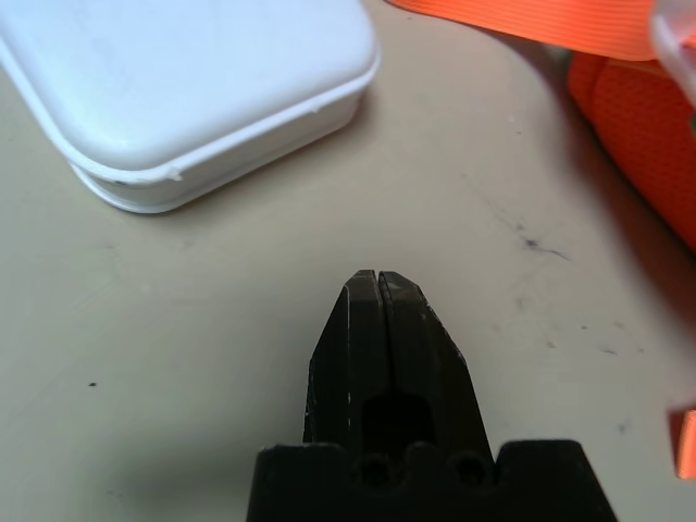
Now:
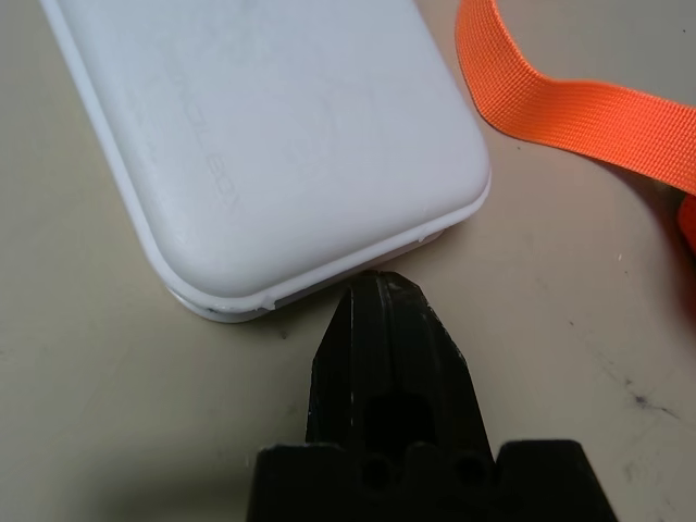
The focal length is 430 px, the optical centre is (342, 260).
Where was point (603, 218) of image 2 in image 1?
[494, 83]
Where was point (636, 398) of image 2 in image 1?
[527, 242]
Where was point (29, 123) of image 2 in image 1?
out of view
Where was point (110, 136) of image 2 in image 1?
out of view
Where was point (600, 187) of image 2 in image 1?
[491, 55]
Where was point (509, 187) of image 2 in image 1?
[399, 55]
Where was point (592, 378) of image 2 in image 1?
[485, 225]
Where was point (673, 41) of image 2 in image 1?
out of view
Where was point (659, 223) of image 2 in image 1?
[550, 88]
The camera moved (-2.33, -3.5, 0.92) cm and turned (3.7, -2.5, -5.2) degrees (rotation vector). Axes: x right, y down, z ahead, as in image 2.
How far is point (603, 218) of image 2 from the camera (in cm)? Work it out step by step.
In image 1: (494, 83)
Lens distortion: small
With the camera's turn undone = (494, 83) rotated by (-3.7, 2.5, 5.2) degrees = (526, 127)
Shift in y = 127 − 218 = -91 px
Pixels from centre = 127 − 260 = -133 px
Depth = (focal length × move down − pixels from centre × move ahead) ÷ shift = (430 × (-3.5) − (-133) × 0.92) ÷ (-91) = (-1505 − (-122.36)) ÷ (-91) = -1382.64 ÷ (-91) = 15.2 cm
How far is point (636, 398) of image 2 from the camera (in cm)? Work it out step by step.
In image 1: (527, 242)
Lens distortion: small
With the camera's turn undone = (527, 242) rotated by (-3.7, 2.5, 5.2) degrees = (549, 288)
Shift in y = 288 − 398 = -110 px
Pixels from centre = 288 − 260 = 28 px
Depth = (focal length × move down − pixels from centre × move ahead) ÷ shift = (430 × (-3.5) − 28 × 0.92) ÷ (-110) = (-1505 − 25.76) ÷ (-110) = -1530.76 ÷ (-110) = 13.9 cm
